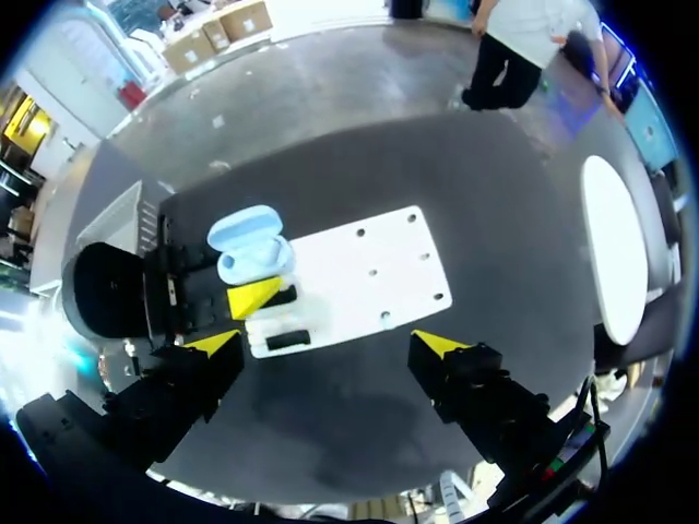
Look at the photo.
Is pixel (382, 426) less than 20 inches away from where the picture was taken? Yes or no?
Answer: Yes
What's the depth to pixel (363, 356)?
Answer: 11.7 inches
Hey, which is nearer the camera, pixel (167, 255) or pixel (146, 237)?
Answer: Pixel (167, 255)
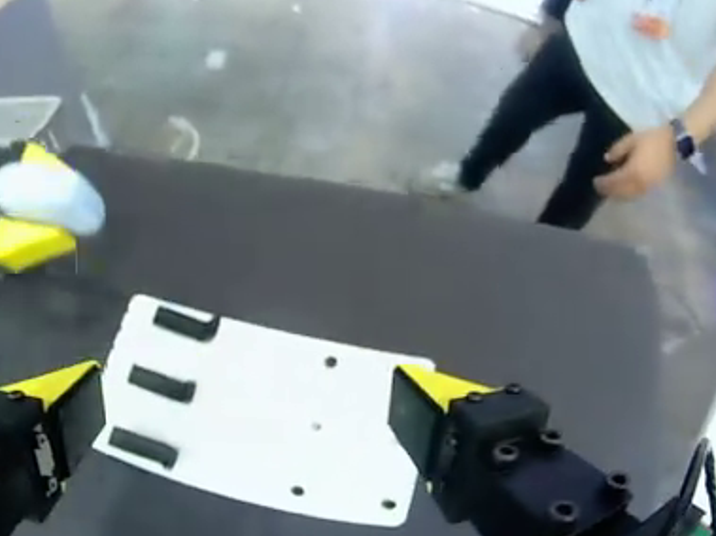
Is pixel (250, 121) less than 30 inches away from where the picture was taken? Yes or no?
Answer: No
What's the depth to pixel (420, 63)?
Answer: 68.9 inches
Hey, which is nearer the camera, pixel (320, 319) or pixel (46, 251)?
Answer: Pixel (46, 251)
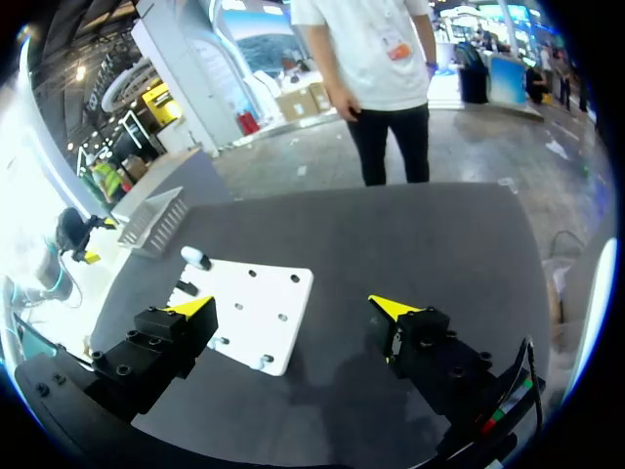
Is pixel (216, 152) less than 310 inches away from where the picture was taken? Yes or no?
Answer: Yes
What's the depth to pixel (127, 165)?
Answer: 118.4 inches
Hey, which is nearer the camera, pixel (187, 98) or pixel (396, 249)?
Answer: Pixel (396, 249)
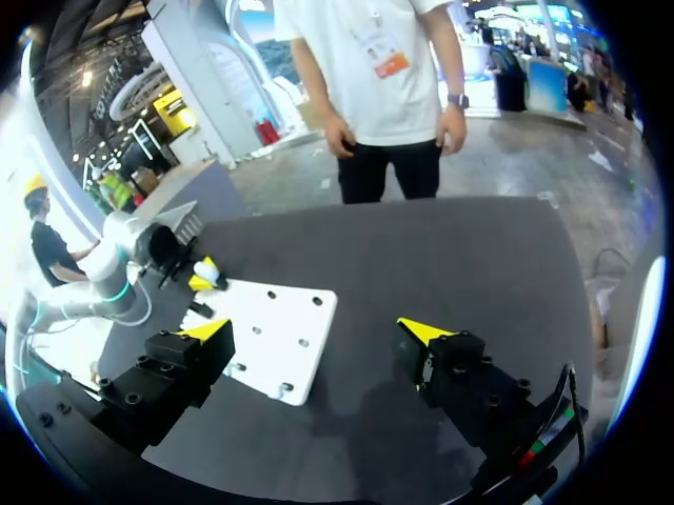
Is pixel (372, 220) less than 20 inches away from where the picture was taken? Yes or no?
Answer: Yes
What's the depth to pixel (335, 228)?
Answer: 15.4 inches
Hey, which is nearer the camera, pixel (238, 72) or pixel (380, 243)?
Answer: Pixel (380, 243)
